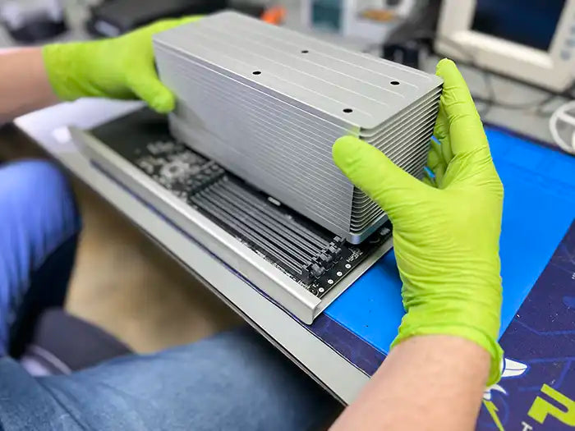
- What's the end-to-end length of the green nitrile glove near [442, 222]?
(A) 130 millimeters (B) 225 millimeters
- (B)
- The silver metal chassis near [219, 236] — depth?
(A) 583 millimeters (B) 291 millimeters
- (A)
- Depth of the computer motherboard near [236, 204] from the viewer?
(A) 373 millimeters (B) 618 millimeters
- (B)
- What is the distance between the silver metal chassis near [219, 236] and the green nitrile glove near [442, 222], measured point to point?
(A) 96 millimeters (B) 28 millimeters (C) 52 millimeters (D) 177 millimeters
- (D)
